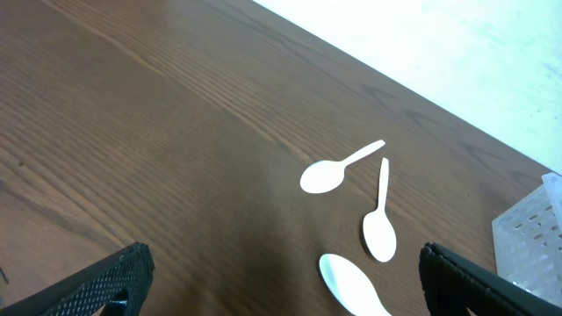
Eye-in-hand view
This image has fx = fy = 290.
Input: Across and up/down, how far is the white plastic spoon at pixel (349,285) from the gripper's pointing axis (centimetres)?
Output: Shift 5.6 centimetres right and 12.7 centimetres down.
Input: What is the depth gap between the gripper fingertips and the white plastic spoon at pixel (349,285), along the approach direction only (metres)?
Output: About 0.095 metres, forward only.
